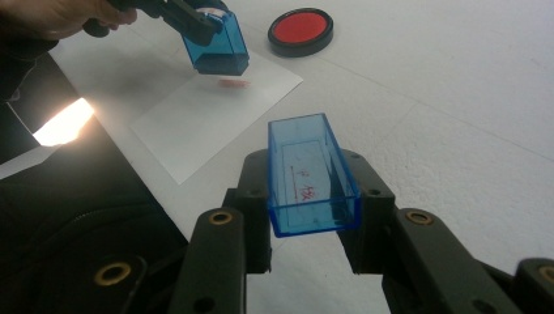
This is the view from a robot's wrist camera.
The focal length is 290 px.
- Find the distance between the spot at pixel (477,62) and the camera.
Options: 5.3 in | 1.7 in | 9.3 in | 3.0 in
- 9.3 in
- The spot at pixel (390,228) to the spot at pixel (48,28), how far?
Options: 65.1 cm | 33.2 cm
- 33.2 cm
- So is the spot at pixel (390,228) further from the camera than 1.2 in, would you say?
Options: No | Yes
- Yes
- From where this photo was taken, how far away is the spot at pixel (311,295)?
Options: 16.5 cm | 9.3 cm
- 16.5 cm
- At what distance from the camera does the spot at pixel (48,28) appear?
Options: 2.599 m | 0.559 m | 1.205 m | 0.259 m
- 0.259 m
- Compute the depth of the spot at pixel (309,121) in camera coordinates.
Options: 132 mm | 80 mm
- 132 mm
